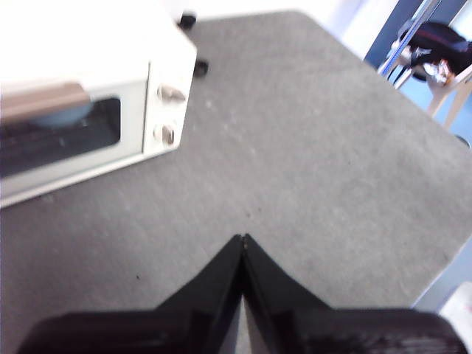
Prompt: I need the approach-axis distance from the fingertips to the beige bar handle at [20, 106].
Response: about 8.1 in

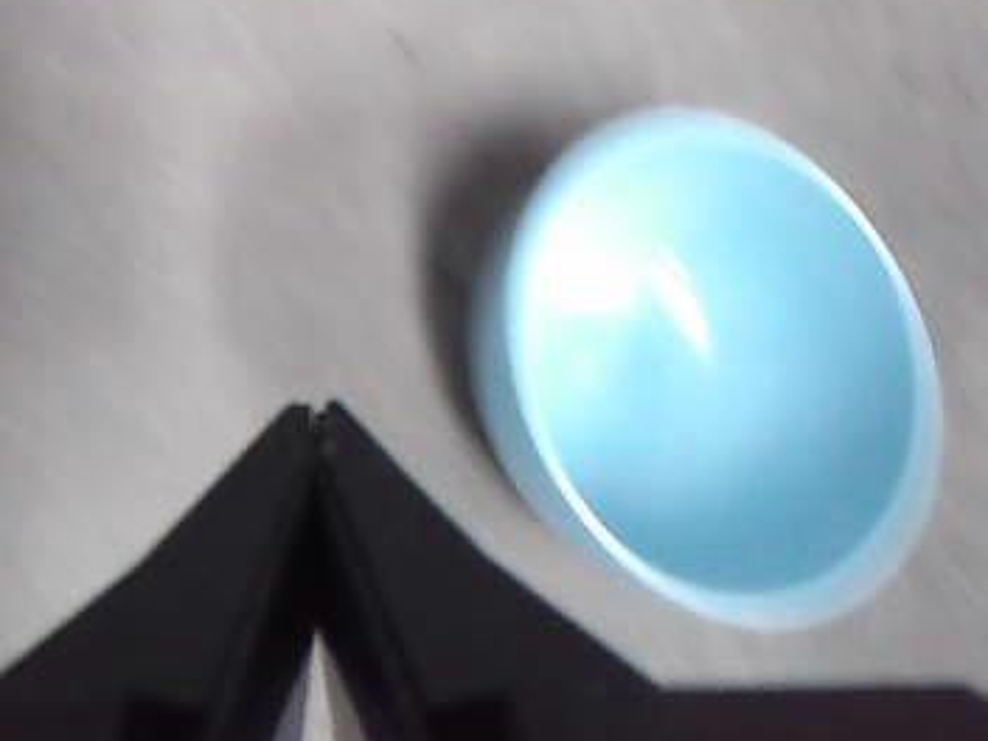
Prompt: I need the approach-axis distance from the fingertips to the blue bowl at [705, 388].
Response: about 8.1 in

